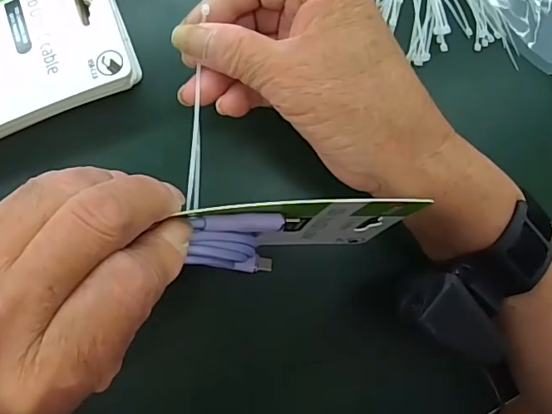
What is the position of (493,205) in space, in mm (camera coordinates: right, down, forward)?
(100, -3, 219)

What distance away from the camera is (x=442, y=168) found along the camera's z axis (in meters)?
0.216

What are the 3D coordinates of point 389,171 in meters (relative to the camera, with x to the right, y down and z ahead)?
(0.049, -0.016, 0.217)

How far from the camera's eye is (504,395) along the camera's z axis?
0.298 m

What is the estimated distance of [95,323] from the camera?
5.37 inches

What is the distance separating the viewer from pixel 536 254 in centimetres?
22.7

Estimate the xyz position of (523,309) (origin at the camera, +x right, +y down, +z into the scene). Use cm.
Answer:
(13.3, 4.9, 24.4)

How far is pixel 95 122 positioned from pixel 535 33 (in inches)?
11.85

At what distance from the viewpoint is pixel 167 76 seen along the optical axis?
282 millimetres

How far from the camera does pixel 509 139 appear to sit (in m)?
0.316

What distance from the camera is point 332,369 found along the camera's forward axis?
294 millimetres

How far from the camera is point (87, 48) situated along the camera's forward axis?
9.33 inches

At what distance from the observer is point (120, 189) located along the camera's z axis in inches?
5.99
